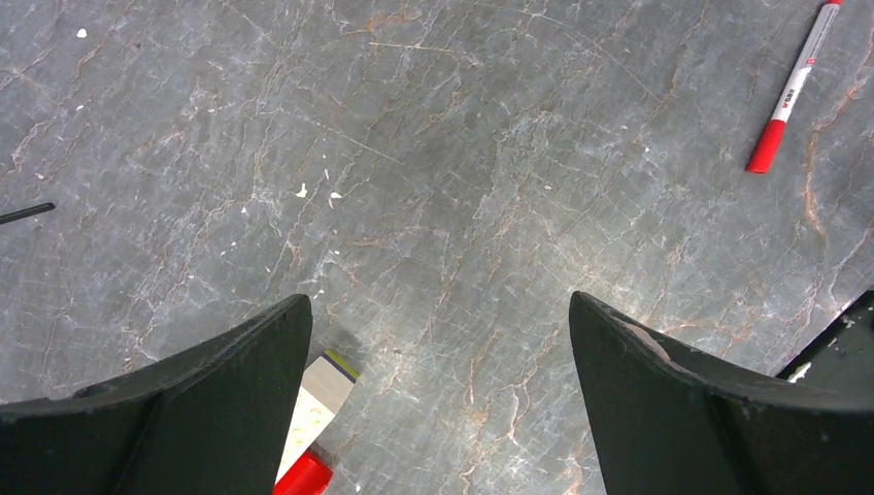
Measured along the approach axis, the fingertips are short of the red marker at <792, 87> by 216 millimetres.
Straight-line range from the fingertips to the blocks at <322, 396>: 154 millimetres.
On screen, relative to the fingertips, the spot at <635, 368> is lower.
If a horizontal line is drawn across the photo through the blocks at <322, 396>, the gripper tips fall above it.
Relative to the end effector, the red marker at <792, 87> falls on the right.
